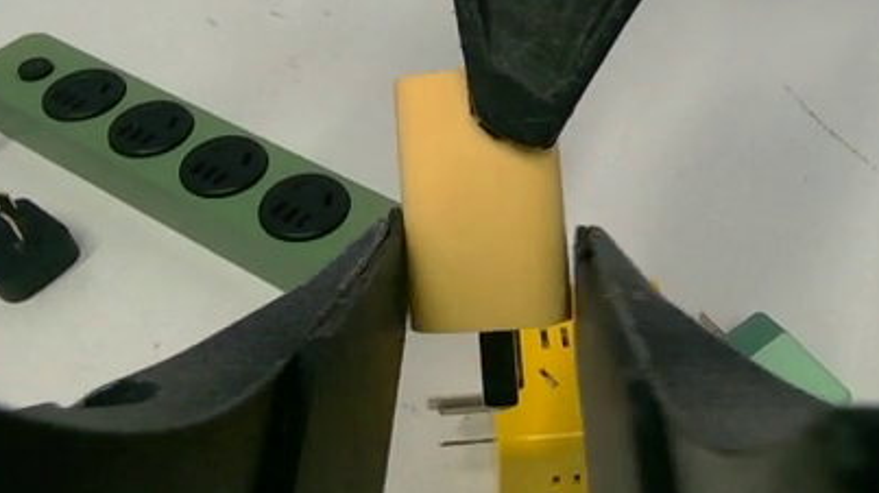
Operator: Which side of the frame should the green power strip be slid toward to align with the gripper?
Robot: right
Operator: State whether the plug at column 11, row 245 appears to the left or right of the gripper in the photo.
Robot: left
Operator: Would going 2.1 inches forward take the gripper's fingertips beyond the plug?
Robot: no
